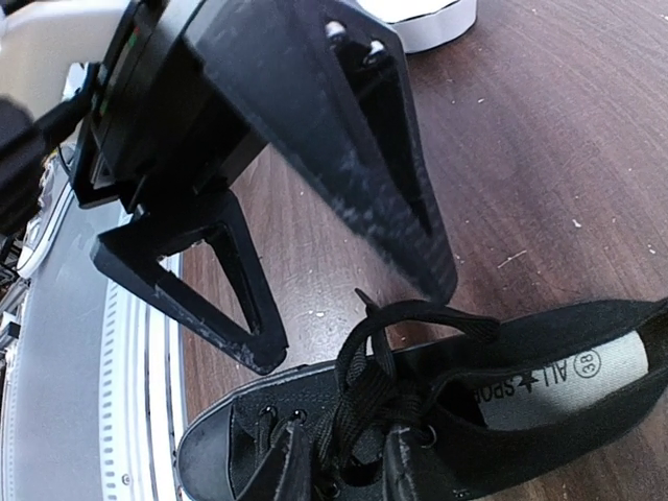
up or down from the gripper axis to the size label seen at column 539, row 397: down
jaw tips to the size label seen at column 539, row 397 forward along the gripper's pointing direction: 2.8 cm
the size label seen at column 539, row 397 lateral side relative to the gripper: right
